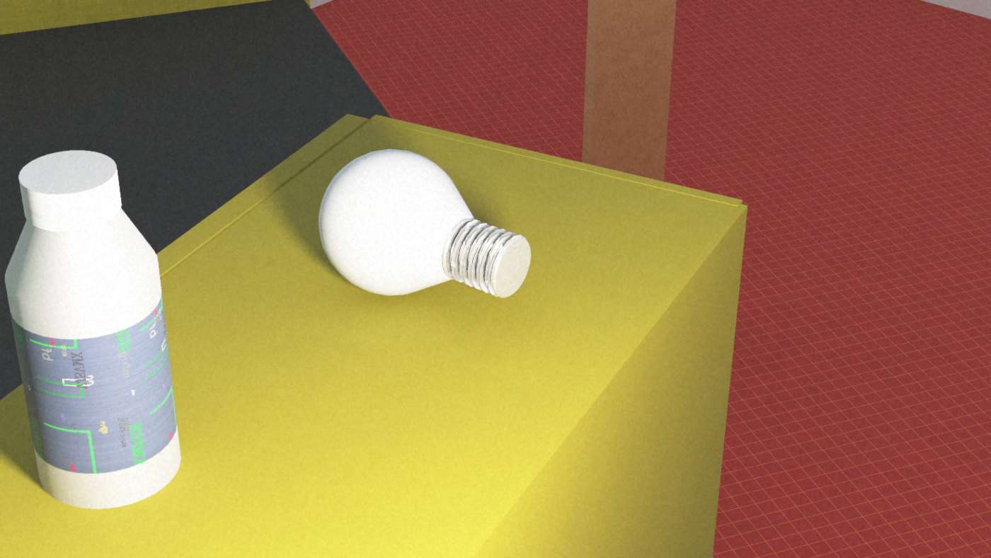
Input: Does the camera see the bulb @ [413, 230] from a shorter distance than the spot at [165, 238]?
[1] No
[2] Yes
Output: 2
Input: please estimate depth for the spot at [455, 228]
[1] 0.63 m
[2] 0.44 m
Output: 1
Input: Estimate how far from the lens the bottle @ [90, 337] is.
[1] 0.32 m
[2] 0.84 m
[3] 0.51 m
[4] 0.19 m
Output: 3
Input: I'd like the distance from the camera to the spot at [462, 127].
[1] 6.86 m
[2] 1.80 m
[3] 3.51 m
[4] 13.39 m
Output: 3
